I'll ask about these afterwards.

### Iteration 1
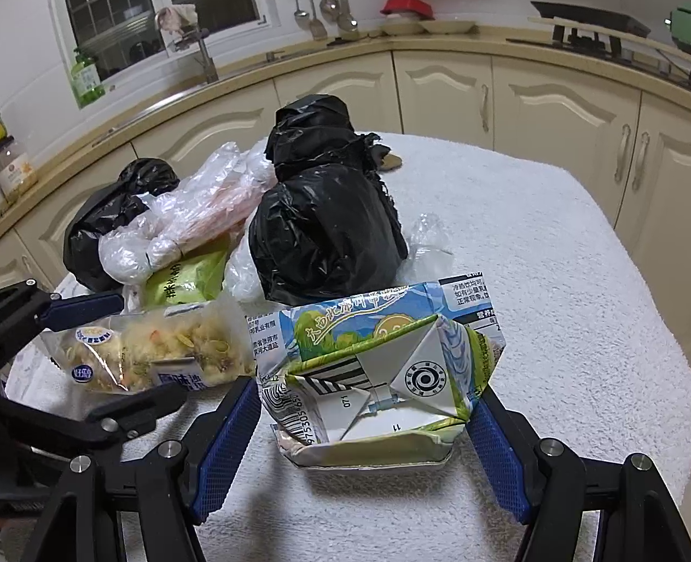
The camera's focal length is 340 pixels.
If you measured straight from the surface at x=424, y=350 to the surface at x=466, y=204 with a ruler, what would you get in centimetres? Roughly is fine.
18 cm


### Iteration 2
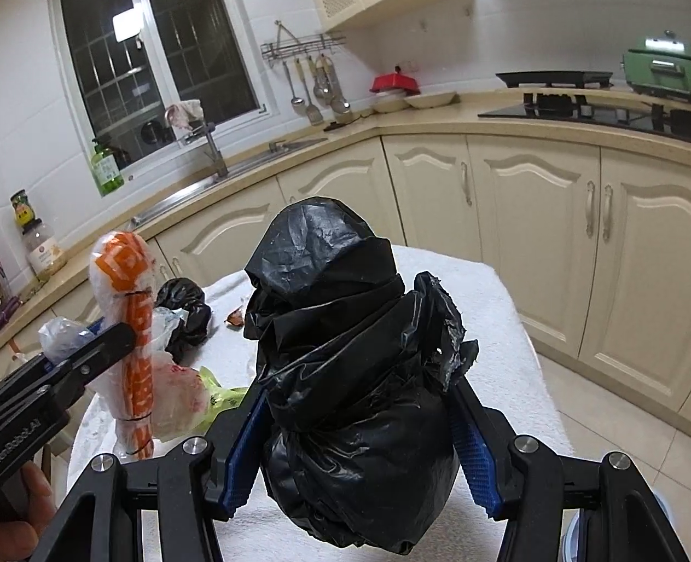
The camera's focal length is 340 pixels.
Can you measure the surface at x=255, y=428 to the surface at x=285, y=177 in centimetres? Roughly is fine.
103 cm

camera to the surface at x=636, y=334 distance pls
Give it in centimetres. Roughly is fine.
64 cm

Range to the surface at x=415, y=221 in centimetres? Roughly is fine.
125 cm

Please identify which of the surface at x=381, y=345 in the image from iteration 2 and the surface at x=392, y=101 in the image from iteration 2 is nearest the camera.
The surface at x=381, y=345 in the image from iteration 2

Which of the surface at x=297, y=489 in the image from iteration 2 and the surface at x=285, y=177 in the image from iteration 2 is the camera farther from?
The surface at x=285, y=177 in the image from iteration 2


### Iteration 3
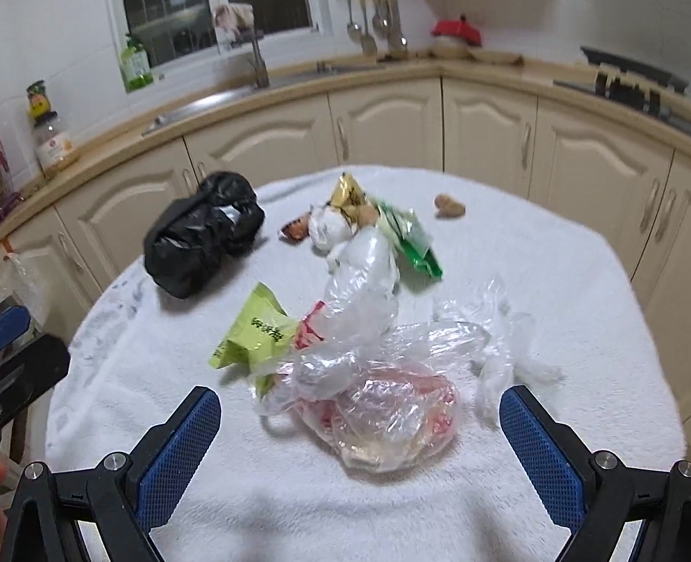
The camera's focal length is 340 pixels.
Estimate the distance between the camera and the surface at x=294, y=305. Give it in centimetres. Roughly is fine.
27 cm

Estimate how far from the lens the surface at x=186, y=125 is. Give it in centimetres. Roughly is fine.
73 cm


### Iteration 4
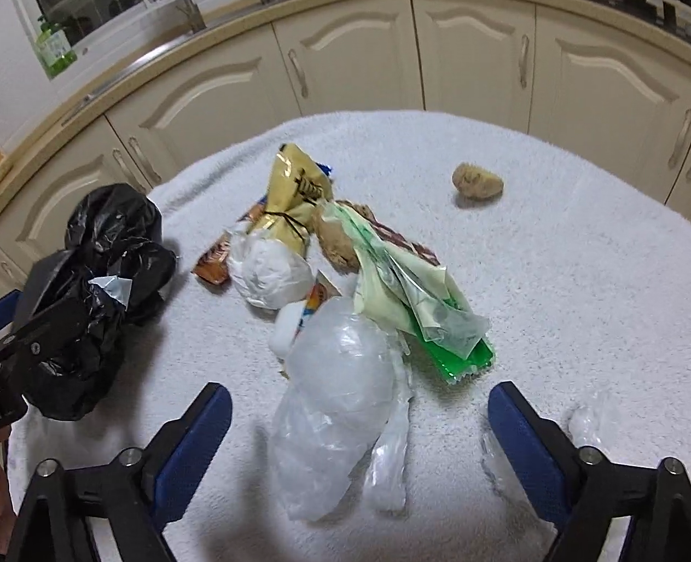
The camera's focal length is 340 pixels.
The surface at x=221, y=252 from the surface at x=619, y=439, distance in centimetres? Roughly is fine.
23 cm

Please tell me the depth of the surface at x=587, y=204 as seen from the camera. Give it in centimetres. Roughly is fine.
17 cm


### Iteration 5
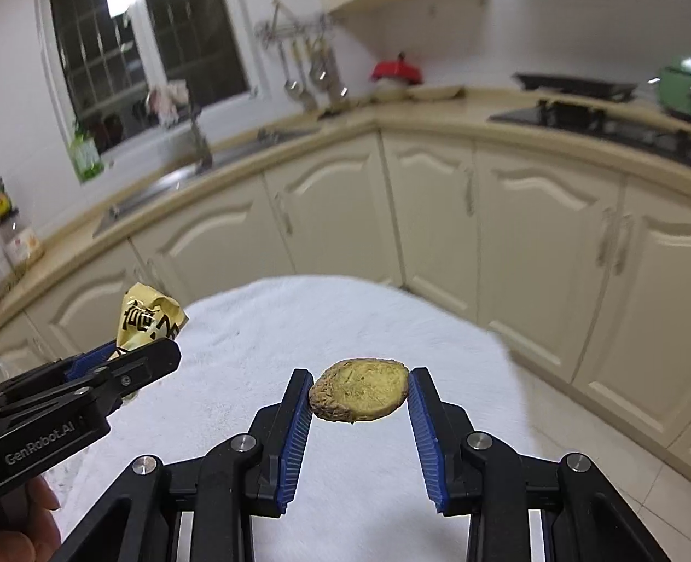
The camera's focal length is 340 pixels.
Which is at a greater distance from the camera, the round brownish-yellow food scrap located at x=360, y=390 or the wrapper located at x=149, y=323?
The wrapper

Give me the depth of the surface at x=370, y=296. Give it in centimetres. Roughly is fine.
40 cm

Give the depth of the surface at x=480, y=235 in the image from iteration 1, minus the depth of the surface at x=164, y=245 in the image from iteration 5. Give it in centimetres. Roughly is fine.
-63 cm

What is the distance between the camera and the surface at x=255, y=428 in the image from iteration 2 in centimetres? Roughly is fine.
9 cm

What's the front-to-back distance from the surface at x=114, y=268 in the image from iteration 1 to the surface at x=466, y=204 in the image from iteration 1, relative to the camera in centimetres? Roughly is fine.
6 cm

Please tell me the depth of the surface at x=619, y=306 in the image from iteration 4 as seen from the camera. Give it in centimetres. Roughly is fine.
13 cm

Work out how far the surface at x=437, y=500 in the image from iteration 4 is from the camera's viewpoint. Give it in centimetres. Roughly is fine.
11 cm

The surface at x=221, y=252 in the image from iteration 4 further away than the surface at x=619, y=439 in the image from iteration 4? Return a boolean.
True

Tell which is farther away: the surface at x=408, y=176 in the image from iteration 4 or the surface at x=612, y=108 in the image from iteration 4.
The surface at x=612, y=108 in the image from iteration 4

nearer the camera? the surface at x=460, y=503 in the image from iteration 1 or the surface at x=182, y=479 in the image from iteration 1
The surface at x=182, y=479 in the image from iteration 1

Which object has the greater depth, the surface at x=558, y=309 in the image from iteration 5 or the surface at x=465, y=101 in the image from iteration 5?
The surface at x=465, y=101 in the image from iteration 5

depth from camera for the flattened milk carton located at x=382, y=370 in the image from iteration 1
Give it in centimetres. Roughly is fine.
9 cm

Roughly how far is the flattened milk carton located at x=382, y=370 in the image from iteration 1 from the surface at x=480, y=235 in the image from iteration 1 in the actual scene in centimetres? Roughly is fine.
15 cm

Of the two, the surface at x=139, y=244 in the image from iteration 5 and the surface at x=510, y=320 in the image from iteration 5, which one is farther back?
The surface at x=510, y=320 in the image from iteration 5

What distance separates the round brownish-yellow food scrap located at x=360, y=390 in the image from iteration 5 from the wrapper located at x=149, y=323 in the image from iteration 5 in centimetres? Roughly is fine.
13 cm

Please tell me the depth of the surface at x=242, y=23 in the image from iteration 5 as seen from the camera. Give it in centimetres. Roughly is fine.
116 cm

